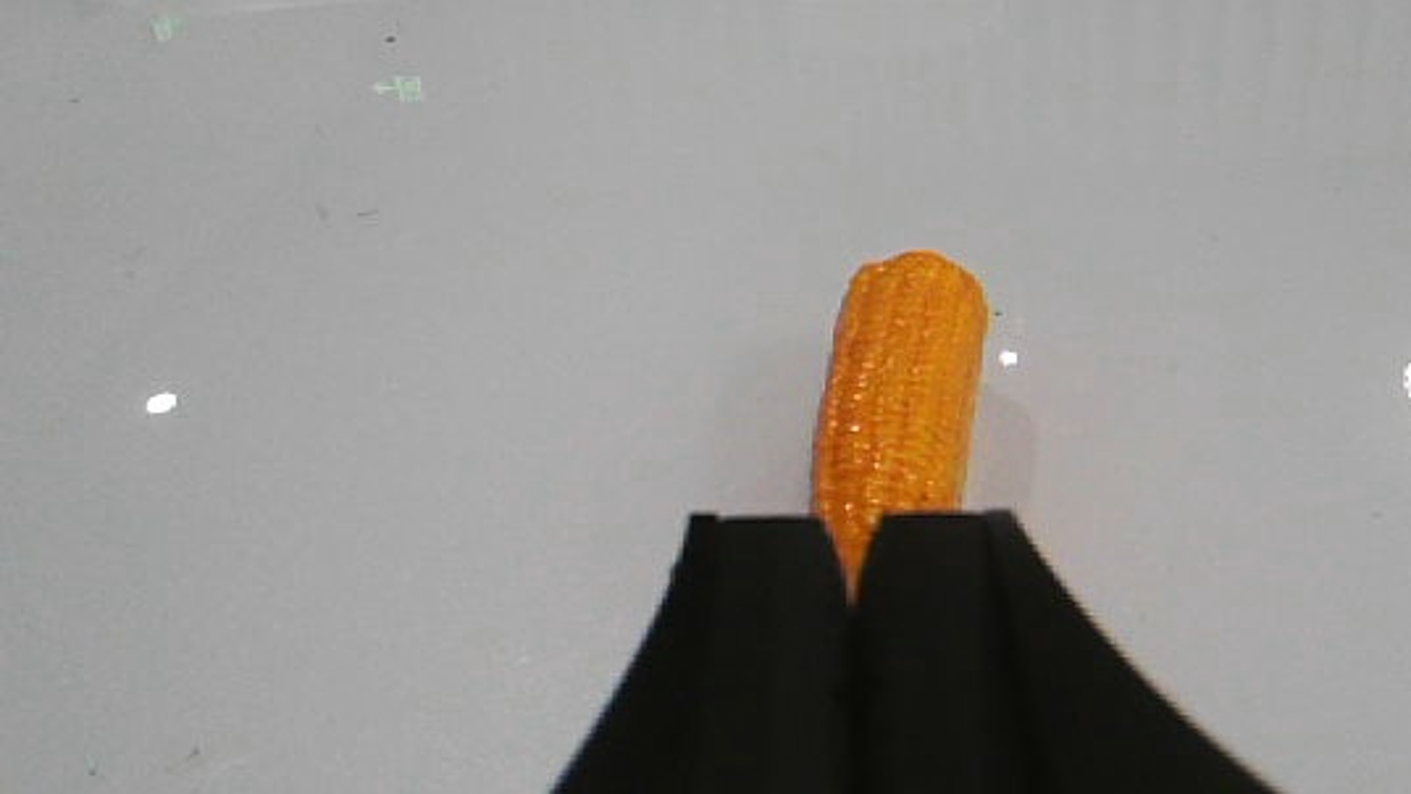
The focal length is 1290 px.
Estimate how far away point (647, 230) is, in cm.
52.2
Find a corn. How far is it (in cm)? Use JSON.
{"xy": [897, 416], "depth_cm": 33.7}
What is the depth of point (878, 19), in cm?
70.6
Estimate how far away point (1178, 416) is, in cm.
39.3
